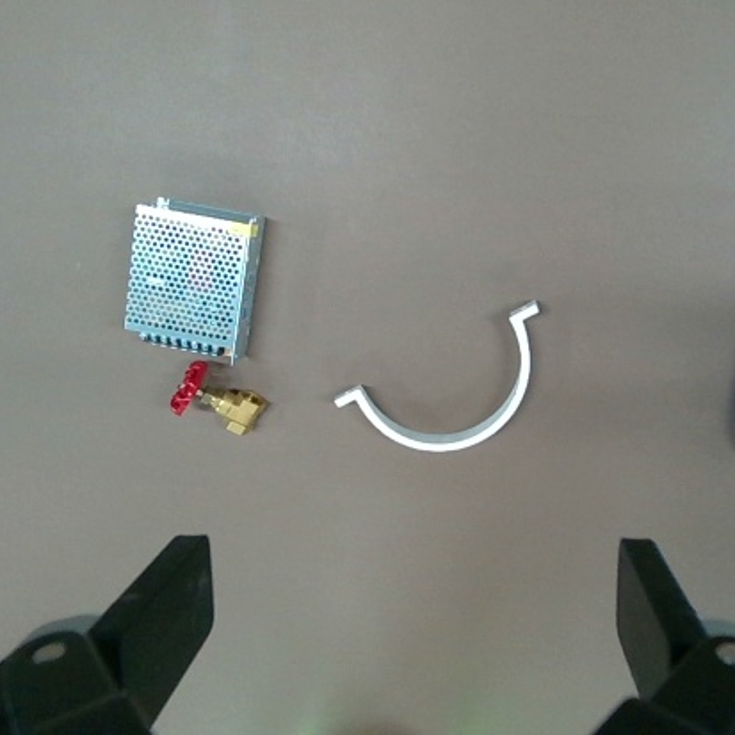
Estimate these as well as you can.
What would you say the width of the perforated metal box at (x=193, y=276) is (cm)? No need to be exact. 11 cm.
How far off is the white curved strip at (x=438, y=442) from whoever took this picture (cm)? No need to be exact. 62 cm.
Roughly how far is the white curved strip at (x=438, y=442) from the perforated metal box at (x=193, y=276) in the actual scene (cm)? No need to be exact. 26 cm.
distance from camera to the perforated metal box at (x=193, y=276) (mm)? 587 mm.
